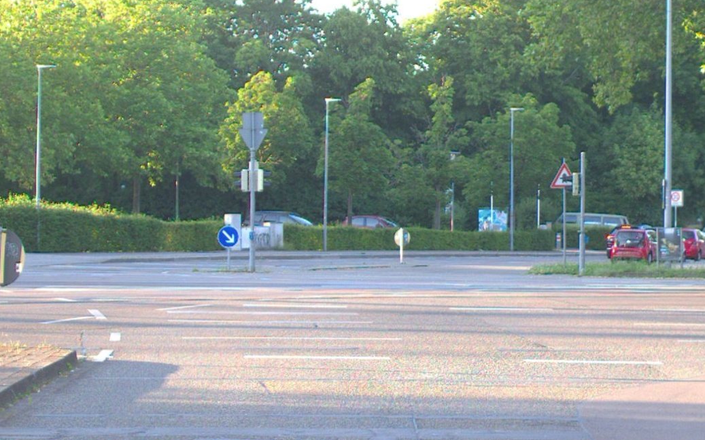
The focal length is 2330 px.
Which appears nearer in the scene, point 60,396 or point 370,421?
point 370,421

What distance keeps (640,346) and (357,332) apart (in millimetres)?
3648

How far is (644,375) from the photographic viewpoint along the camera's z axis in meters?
24.1

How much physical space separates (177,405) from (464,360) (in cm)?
636

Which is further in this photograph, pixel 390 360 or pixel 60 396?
pixel 390 360

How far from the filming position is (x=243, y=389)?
20938 millimetres

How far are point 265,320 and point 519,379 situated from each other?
27.7ft

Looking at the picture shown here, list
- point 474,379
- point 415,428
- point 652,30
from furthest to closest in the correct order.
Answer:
1. point 652,30
2. point 474,379
3. point 415,428

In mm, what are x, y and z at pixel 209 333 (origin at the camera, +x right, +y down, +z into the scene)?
(-1760, 1379, 28608)

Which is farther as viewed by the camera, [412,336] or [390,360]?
[412,336]

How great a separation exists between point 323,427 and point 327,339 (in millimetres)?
10310

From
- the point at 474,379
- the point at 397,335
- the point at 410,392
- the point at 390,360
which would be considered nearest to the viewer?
the point at 410,392

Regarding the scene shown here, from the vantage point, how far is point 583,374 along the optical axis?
2401 centimetres

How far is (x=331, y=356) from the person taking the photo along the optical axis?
2532 centimetres

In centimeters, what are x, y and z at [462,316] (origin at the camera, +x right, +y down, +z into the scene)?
(154, 134, 3253)

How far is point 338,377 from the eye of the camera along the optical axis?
74.5 ft

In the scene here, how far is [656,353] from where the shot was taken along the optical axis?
26.4 meters

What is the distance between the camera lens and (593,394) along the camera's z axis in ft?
70.3

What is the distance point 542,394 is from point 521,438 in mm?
4072

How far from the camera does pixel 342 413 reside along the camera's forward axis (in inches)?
739

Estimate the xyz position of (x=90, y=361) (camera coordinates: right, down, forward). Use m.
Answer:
(-2.59, 1.39, 23.13)

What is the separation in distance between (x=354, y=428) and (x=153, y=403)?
231 centimetres

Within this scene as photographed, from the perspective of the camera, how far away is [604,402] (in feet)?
67.1
